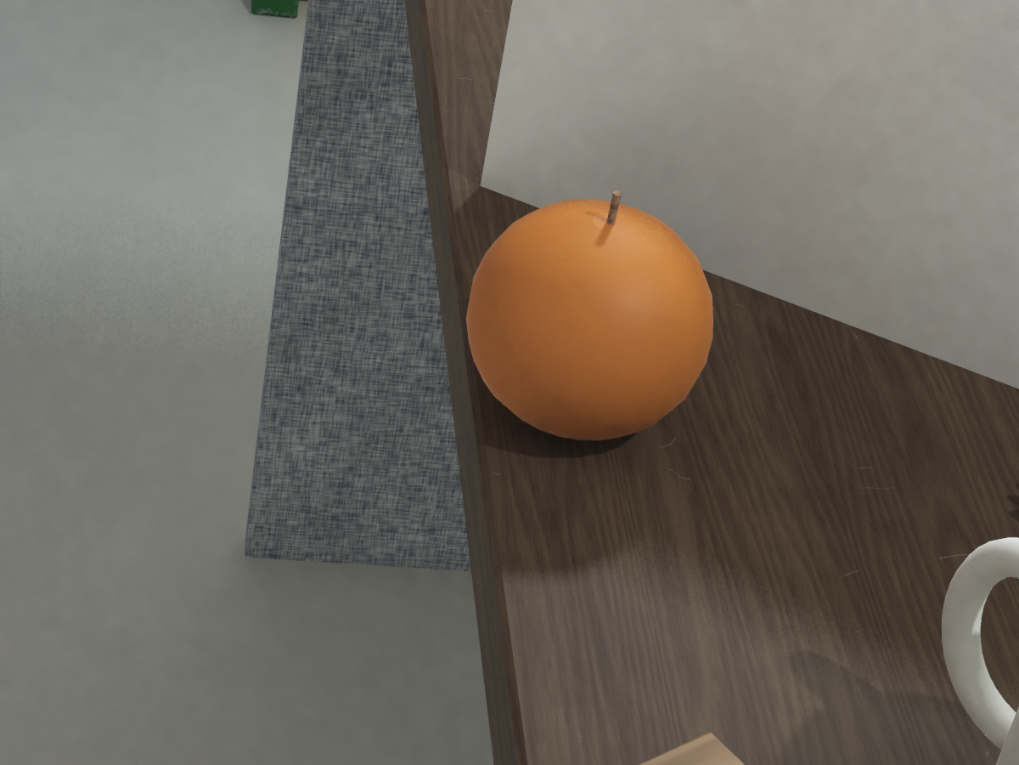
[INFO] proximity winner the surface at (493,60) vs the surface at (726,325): The surface at (726,325).
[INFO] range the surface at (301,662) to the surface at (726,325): 94.0cm.
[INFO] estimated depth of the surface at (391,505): 170.2cm.
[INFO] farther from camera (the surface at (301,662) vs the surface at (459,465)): The surface at (301,662).
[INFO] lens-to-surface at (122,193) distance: 212.3cm.
